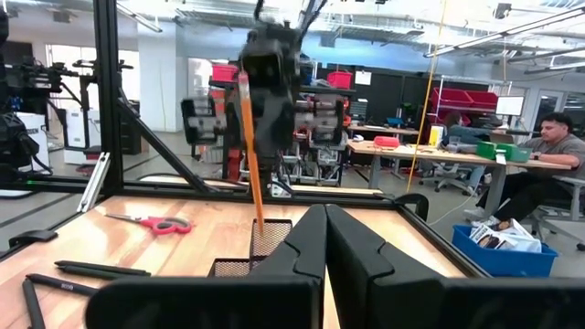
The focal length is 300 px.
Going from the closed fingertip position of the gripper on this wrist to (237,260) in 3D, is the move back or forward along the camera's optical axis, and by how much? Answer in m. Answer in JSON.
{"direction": "forward", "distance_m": 0.313}

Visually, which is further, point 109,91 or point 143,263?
point 109,91

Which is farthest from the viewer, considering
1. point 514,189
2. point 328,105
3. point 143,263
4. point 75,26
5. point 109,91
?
point 75,26

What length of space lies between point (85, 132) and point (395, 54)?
4.538m

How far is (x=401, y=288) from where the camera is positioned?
45 millimetres

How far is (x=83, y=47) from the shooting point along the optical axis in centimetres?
433.1

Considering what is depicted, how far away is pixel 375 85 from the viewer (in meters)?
4.659

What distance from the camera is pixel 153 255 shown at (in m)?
0.475

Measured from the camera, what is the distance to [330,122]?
0.342 meters

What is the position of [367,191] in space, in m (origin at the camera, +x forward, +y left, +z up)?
(0.858, -0.216, -0.075)

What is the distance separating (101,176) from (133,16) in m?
4.960

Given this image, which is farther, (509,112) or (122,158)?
(509,112)

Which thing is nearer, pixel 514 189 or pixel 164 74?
pixel 514 189

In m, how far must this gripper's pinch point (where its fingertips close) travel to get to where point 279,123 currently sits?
0.220

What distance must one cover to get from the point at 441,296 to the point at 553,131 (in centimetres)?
322.4

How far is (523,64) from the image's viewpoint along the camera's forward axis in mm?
4719

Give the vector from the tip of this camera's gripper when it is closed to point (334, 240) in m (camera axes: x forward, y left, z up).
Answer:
(-0.026, -0.001, -0.003)

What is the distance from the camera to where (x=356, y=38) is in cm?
481.1

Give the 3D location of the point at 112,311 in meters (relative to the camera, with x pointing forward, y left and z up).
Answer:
(0.035, 0.022, -0.017)

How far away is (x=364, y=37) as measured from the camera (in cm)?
477.4

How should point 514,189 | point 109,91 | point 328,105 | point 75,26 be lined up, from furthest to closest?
point 75,26 → point 514,189 → point 109,91 → point 328,105

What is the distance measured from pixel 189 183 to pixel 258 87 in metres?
0.486

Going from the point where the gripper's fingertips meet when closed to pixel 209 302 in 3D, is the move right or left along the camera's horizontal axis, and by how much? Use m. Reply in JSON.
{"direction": "left", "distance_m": 0.020}

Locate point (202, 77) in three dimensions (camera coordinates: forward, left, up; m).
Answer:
(4.934, 1.522, 1.479)

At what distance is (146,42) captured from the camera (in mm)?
4774

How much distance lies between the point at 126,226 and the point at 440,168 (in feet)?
13.204

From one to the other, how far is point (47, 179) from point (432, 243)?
89.9 cm
